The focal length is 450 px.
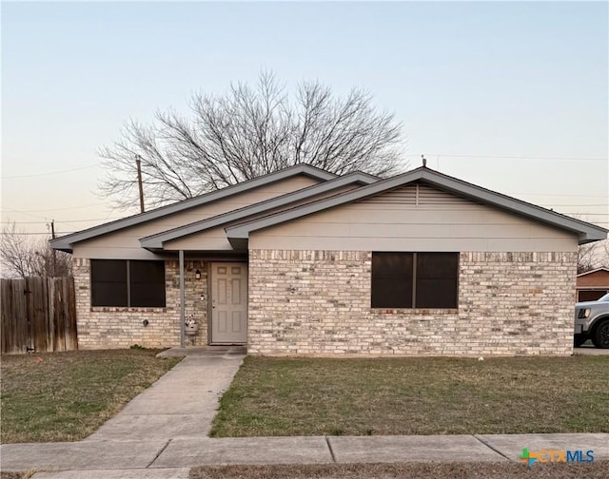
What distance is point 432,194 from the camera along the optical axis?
991 centimetres

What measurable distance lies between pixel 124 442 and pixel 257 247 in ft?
18.4

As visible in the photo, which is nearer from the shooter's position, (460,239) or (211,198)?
(460,239)

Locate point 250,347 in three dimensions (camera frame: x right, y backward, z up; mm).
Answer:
(-1202, -9992, -2414)

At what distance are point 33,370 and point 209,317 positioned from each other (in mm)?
4228

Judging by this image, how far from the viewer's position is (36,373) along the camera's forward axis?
8805 millimetres

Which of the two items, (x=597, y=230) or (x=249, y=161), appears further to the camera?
(x=249, y=161)

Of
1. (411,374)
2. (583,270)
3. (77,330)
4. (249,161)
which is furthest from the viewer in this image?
(583,270)

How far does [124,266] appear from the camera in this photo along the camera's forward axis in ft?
38.9

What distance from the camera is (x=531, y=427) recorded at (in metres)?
5.15

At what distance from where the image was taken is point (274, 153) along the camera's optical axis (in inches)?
1042

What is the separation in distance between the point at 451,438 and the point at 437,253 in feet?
18.7

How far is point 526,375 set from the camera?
26.2ft

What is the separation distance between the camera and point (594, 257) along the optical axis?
49.8 m

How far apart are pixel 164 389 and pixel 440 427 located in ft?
14.5

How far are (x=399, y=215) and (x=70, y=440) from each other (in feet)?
24.2

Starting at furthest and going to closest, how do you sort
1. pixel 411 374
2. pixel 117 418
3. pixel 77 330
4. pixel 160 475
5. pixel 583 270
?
1. pixel 583 270
2. pixel 77 330
3. pixel 411 374
4. pixel 117 418
5. pixel 160 475

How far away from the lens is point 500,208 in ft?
32.3

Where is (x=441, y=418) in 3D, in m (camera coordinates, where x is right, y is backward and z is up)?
(1.67, -5.46, -2.19)

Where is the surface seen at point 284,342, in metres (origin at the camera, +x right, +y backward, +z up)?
(-0.44, -9.98, -2.30)

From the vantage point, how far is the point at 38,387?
751cm

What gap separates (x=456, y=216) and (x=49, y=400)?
8.39m

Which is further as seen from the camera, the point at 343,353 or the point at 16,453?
the point at 343,353
